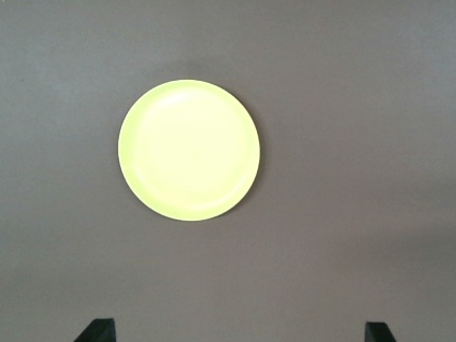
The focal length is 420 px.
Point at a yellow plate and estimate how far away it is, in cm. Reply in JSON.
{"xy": [189, 148], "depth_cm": 56.5}
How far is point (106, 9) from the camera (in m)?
0.544
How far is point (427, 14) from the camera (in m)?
0.542
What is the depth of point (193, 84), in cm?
54.7
